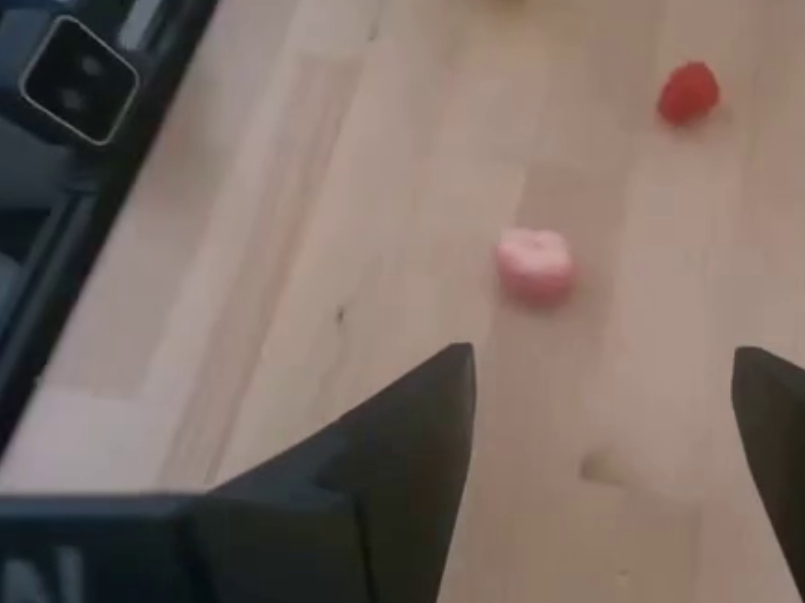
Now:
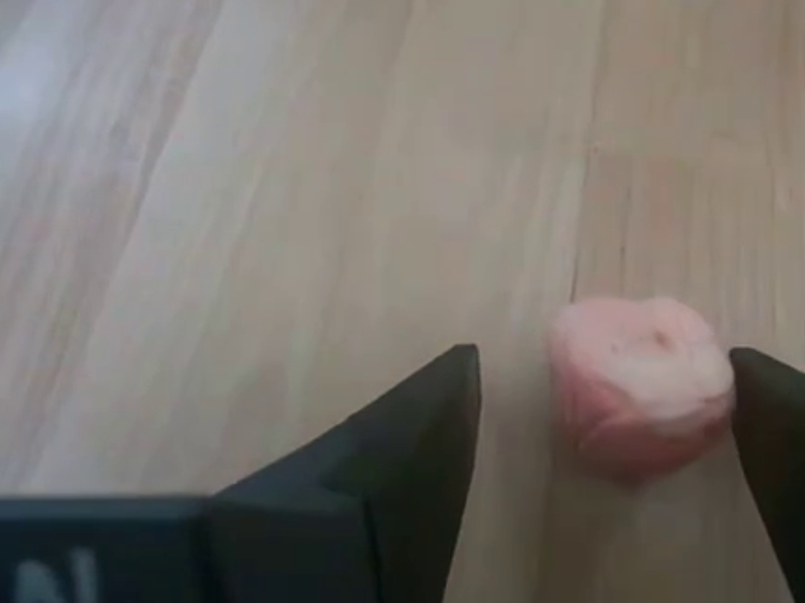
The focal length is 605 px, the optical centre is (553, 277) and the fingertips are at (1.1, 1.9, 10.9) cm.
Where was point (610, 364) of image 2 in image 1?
[515, 251]
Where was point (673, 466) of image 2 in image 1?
[551, 303]
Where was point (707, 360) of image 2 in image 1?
[557, 252]
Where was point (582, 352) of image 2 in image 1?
[505, 247]
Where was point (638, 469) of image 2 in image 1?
[533, 302]
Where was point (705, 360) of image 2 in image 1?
[556, 252]
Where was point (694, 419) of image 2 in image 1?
[544, 272]
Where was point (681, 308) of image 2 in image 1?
[554, 234]
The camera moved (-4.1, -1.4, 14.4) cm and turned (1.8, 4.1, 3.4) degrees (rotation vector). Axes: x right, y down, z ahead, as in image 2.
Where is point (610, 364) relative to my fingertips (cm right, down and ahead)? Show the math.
In image 1: (515, 251)
Lens distortion: small
Without the rotation = (515, 251) rotated by (-1.8, -4.1, -3.4) degrees = (470, 274)
Shift in x = 470 − 610 = -140 px
Pixels from centre = 470 − 553 = -83 px
Depth = (focal length × move right − pixels from centre × move ahead) ÷ shift = (605 × (-4.1) − (-83) × 14.4) ÷ (-140) = (-2480.5 − (-1195.2)) ÷ (-140) = -1285.3 ÷ (-140) = 9.2 cm
Right of the camera = (x − centre x) × depth ÷ focal length = (610 − 553) × 9.2 ÷ 605 = 0.9 cm
Down from the camera = (y − centre y) × depth ÷ focal length = (364 − 277) × 9.2 ÷ 605 = 1.3 cm
Offset = (right, down, depth) − fingertips = (0.9, 1.3, 9.2) − (1.1, 1.9, 10.9) = (-0.2, -0.6, -1.7) cm
Would closing now pinch that exact spot? maybe
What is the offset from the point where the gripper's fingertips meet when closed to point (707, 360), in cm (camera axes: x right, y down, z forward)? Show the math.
In image 1: (557, 252)
Lens distortion: small
Without the rotation = (557, 252) rotated by (-1.8, -4.1, -3.4) degrees = (513, 272)
Shift in x = 513 − 707 = -194 px
Pixels from centre = 513 − 553 = -40 px
Depth = (focal length × move right − pixels from centre × move ahead) ÷ shift = (605 × (-4.1) − (-40) × 14.4) ÷ (-194) = (-2480.5 − (-576)) ÷ (-194) = -1904.5 ÷ (-194) = 9.8 cm
Right of the camera = (x − centre x) × depth ÷ focal length = (707 − 553) × 9.8 ÷ 605 = 2.5 cm
Down from the camera = (y − centre y) × depth ÷ focal length = (360 − 277) × 9.8 ÷ 605 = 1.3 cm
Offset = (right, down, depth) − fingertips = (2.5, 1.3, 9.8) − (1.1, 1.9, 10.9) = (1.4, -0.6, -1.1) cm
Would closing now pinch that exact spot? yes
